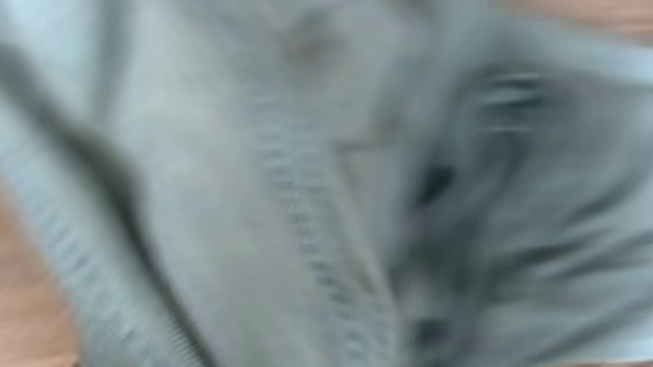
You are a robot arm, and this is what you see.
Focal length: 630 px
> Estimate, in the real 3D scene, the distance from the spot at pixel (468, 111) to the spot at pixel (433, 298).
86 mm
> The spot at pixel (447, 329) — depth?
294 mm
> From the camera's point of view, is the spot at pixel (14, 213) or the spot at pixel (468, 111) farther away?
The spot at pixel (468, 111)
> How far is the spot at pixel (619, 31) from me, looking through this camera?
283 mm
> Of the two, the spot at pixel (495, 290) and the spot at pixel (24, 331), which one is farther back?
The spot at pixel (495, 290)
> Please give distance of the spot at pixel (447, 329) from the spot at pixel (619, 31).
152 mm
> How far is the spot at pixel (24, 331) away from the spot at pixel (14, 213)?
48 mm
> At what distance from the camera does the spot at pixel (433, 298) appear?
287 mm
